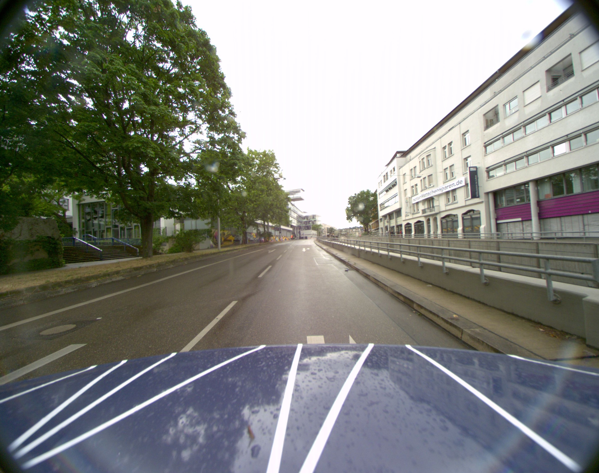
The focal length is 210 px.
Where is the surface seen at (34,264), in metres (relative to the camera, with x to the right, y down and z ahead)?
(-17.12, 1.62, 13.53)

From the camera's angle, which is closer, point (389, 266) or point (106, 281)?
point (389, 266)

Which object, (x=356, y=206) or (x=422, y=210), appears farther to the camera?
(x=356, y=206)

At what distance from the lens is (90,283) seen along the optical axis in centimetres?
793

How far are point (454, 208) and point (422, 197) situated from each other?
763cm

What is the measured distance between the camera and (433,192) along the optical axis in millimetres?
34400

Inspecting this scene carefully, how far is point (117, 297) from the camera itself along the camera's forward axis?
6528mm

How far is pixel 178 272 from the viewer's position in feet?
35.7

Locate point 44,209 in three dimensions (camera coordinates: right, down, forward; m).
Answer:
(-19.05, -2.20, 15.67)

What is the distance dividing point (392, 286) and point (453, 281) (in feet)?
5.63

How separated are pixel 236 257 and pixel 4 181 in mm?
11778

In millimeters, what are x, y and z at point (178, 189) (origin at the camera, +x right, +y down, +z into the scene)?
(-10120, -4089, 17464)

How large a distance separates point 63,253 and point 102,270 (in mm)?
8491

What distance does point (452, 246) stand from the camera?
15.8m

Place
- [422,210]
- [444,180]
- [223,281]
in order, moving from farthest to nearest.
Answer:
[422,210] > [444,180] > [223,281]

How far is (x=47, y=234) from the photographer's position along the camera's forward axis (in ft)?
46.9

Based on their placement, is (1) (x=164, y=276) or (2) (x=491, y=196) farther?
(2) (x=491, y=196)

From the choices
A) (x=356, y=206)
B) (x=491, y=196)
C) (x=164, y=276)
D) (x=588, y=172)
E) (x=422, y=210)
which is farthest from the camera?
(x=356, y=206)

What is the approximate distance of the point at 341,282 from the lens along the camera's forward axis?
7.25 metres

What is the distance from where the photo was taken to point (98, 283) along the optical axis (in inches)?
315

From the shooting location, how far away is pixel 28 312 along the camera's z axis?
5392 mm

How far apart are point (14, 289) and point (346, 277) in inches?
431

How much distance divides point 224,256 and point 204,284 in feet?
38.3
